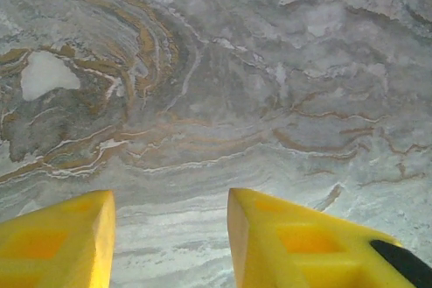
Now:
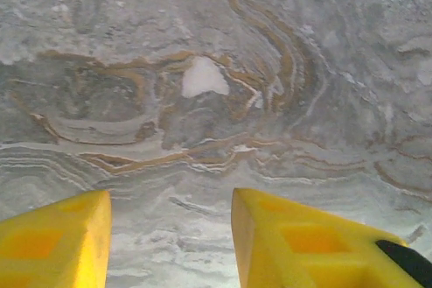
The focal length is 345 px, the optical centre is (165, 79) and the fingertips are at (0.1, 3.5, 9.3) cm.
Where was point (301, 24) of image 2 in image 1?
out of view
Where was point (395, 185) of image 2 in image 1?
[301, 149]
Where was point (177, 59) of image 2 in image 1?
[7, 59]
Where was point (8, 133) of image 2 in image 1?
out of view
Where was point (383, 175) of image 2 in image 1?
[286, 141]
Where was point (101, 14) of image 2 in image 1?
out of view
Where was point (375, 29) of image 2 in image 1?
out of view
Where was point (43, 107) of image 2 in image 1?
out of view
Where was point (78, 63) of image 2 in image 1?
out of view
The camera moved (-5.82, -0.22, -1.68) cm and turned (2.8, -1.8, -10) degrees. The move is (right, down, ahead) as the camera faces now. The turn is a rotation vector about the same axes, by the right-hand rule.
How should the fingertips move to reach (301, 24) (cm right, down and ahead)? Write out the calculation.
Match in image 1: out of view, so can't triangulate
Estimated depth ≈ 16.2 cm
Right of the camera = (x - centre x) * depth / focal length = (301 - 165) * 16.2 / 345 = 6.4 cm
Down from the camera = (y - centre y) * depth / focal length = (24 - 79) * 16.2 / 345 = -2.6 cm
From the fingertips = (right, down, depth) - fingertips = (6.4, -2.6, 16.2) - (0.1, 3.5, 9.3) = (6.3, -6.1, 6.9) cm
Between the fingers? no
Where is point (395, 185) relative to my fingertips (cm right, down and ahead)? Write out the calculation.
Match in image 1: (301, 149)
Lens distortion: small
Corrected for the turn = (301, 149) rotated by (-2.8, 1.8, 10) degrees = (299, 192)
Shift in x = 299 - 395 = -96 px
Pixels from centre = 299 - 165 = 134 px
Depth = (focal length * move right - pixels from centre * move ahead) / shift = (345 * (-5.82) - 134 * (-1.68)) / (-96) = (-2007.9 - (-225.12)) / (-96) = -1782.78 / (-96) = 18.6 cm
Right of the camera ≈ 12.7 cm
Down from the camera ≈ 5.8 cm
From the fingertips = (right, down, depth) - fingertips = (12.7, 5.8, 18.6) - (0.1, 3.5, 9.3) = (12.6, 2.3, 9.3) cm
Between the fingers? no
